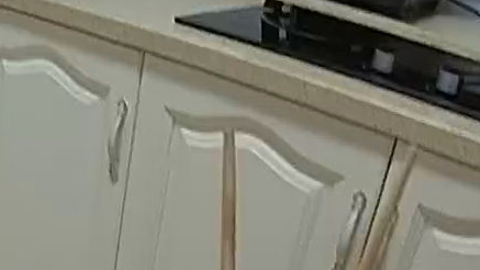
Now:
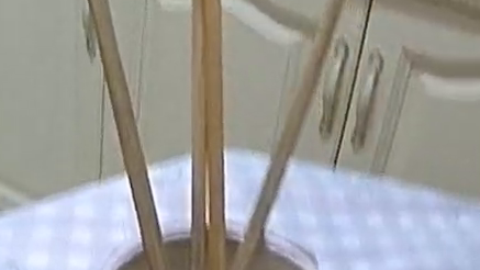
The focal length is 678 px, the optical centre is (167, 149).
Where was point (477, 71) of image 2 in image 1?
out of view
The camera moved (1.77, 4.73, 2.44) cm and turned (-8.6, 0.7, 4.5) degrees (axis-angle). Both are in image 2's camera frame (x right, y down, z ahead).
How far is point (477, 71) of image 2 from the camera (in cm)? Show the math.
Same point in image 1: out of view, so can't triangulate
Depth by eye ≈ 76.8 cm
